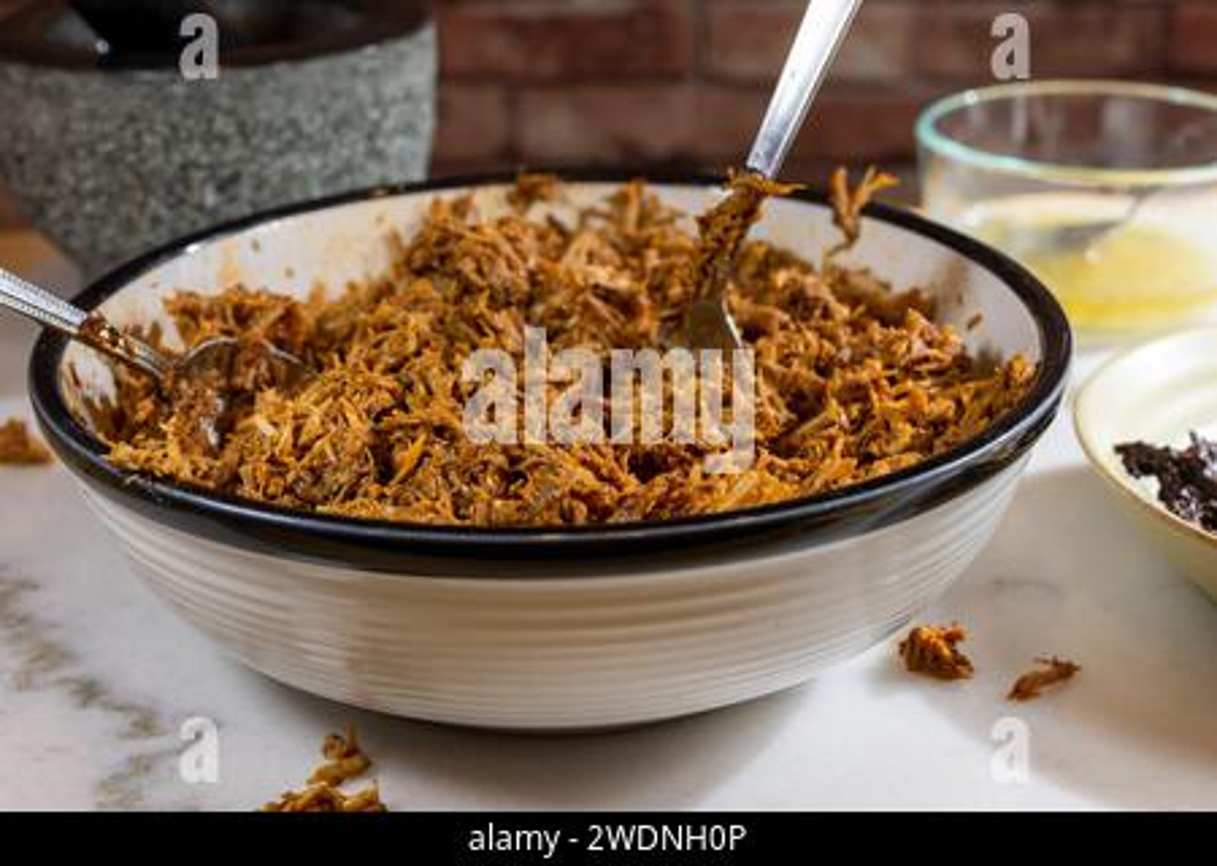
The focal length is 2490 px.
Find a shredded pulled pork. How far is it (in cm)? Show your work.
Location: (596, 301)
Opposite edges: (93, 415), (1018, 358)
Apparent span = sqrt((1018 - 93)^2 + (415 - 358)^2) = 927 px
Actual span ≈ 27.9 cm
Distance from the camera = focal length * actual span / apparent span = 2490 * 27.9 / 927 = 74.9 cm
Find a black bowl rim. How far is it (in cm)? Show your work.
Location: (582, 537)
Opposite edges: (63, 456), (1053, 415)
Apparent span = sqrt((1053 - 63)^2 + (456 - 415)^2) = 991 px
Actual span ≈ 24.0 cm
Distance from the camera = focal length * actual span / apparent span = 2490 * 24.0 / 991 = 60.3 cm
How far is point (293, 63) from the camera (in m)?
0.94
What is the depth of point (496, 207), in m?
0.87
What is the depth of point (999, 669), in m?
0.71
